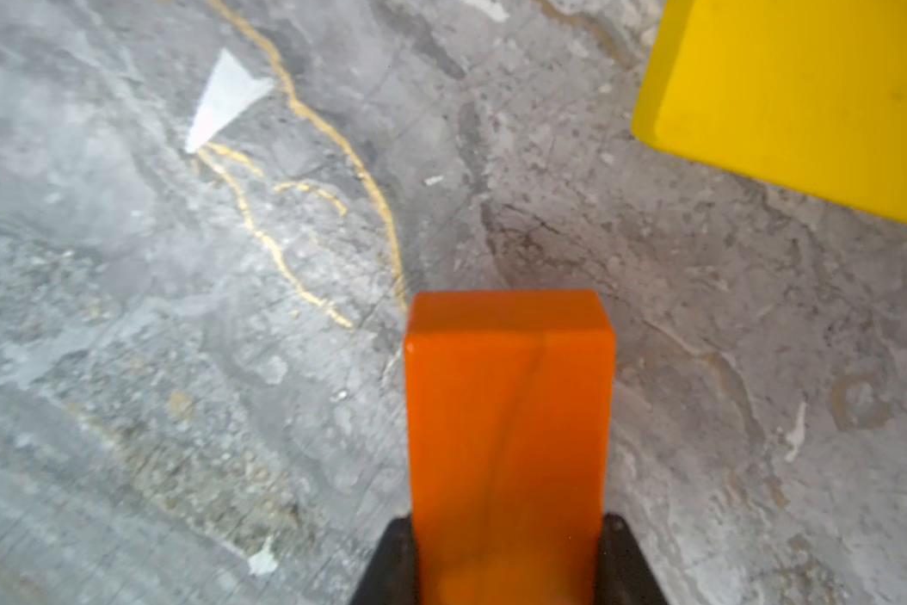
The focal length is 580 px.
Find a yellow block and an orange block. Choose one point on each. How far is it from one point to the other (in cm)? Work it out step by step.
Yellow block: at (827, 82), depth ≈ 8.5 cm
Orange block: at (505, 354), depth ≈ 7.7 cm
Difference in the image plane ≈ 5.9 cm
Depth difference = 8.5 − 7.7 = 0.8 cm
Distance = √(difference in the image plane² + depth difference²) = √(5.9² + 0.8²) = 6.0 cm
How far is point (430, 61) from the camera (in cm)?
9.8
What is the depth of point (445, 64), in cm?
9.8
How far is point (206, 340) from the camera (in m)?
0.112
